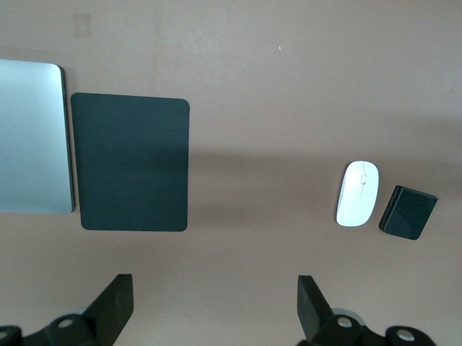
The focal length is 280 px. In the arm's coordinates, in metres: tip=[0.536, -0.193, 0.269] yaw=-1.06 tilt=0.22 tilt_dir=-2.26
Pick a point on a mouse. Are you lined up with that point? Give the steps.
Mouse: at (359, 185)
Spot straight below the gripper: (210, 164)
Error right in the image ≈ 0.230 m
Error up in the image ≈ -0.040 m
Image right, in the arm's axes = (cos(yaw), sin(yaw)) = (cos(-1.06), sin(-1.06)) = (0.489, -0.872)
Image up, in the arm's axes = (-sin(yaw), cos(yaw)) = (0.872, 0.489)
Move = error right * image right + error up * image up = 0.230 * (0.489, -0.872) + (-0.040) * (0.872, 0.489) = (0.078, -0.220) m
Target = tip + move = (0.536, -0.193) + (0.078, -0.220) = (0.614, -0.413) m
Distance to move = sqrt(0.078^2 + (-0.220)^2) = 0.233 m
Lined up (within 0.02 m)? 0.233 >= 0.02, so no
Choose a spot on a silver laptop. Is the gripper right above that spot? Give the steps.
Silver laptop: at (36, 176)
Spot straight below the gripper: (210, 164)
Error right in the image ≈ -0.249 m
Error up in the image ≈ -0.003 m
Image right, in the arm's axes = (cos(yaw), sin(yaw)) = (cos(-1.06), sin(-1.06)) = (0.489, -0.872)
Image up, in the arm's axes = (-sin(yaw), cos(yaw)) = (0.872, 0.489)
Move = error right * image right + error up * image up = -0.249 * (0.489, -0.872) + (-0.003) * (0.872, 0.489) = (-0.124, 0.216) m
Target = tip + move = (0.536, -0.193) + (-0.124, 0.216) = (0.412, 0.023) m
Distance to move = sqrt((-0.124)^2 + 0.216^2) = 0.249 m
Lined up (within 0.02 m)? 0.249 >= 0.02, so no
